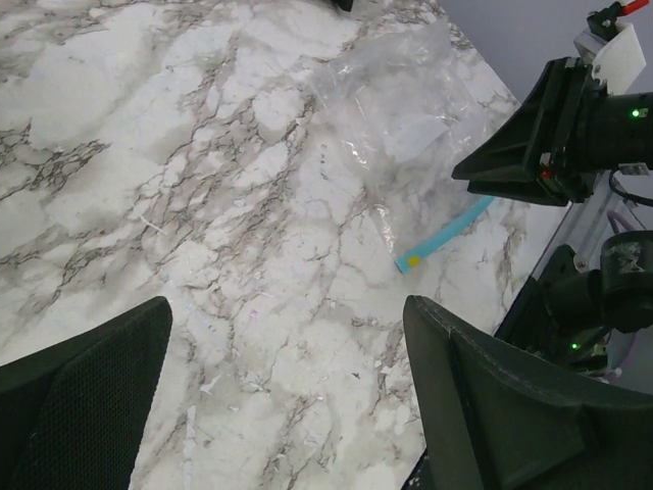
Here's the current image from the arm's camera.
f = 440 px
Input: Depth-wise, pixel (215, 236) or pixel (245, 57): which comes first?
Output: pixel (215, 236)
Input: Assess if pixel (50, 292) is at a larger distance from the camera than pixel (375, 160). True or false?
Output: False
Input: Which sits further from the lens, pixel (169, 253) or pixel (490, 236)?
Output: pixel (490, 236)
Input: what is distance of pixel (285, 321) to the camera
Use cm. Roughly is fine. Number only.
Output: 37
